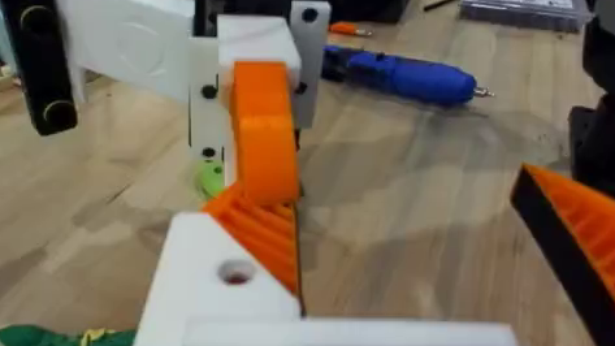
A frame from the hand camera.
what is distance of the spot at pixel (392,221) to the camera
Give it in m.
Looks like 0.411m.

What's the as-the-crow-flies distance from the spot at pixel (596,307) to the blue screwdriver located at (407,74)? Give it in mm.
Approximately 458mm.

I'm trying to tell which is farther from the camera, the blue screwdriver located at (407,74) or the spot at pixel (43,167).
The blue screwdriver located at (407,74) is further.

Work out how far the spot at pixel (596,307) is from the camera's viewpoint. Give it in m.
It's 0.126m away.

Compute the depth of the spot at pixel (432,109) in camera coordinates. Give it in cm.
The depth is 56.1cm.

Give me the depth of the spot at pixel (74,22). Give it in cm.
Close to 26.0cm.

